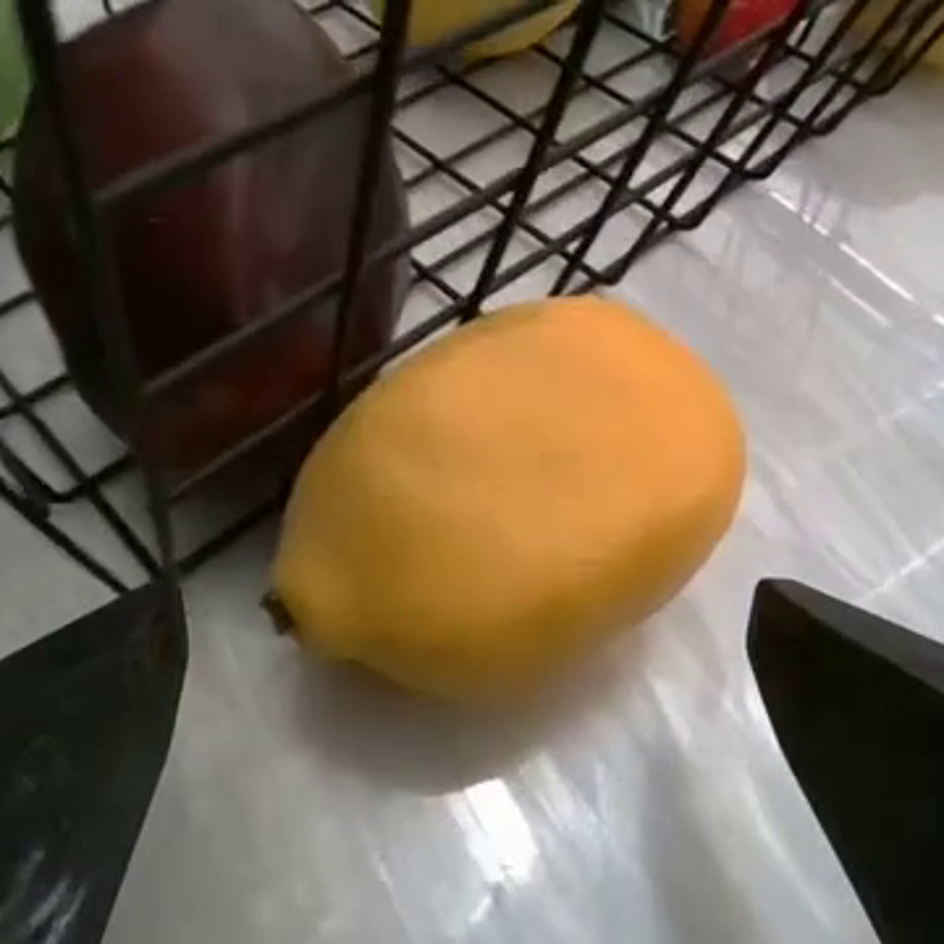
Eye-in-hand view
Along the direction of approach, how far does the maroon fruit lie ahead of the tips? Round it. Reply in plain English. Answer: 2 cm or so.
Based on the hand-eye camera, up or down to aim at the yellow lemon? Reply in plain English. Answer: Up, in the image.
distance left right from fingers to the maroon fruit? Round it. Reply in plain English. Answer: 4 cm to the left or so.
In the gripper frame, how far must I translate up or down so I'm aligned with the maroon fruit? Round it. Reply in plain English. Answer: Moving 5 cm up aligns it.
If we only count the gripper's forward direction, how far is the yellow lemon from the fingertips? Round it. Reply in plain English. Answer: 1 cm more.
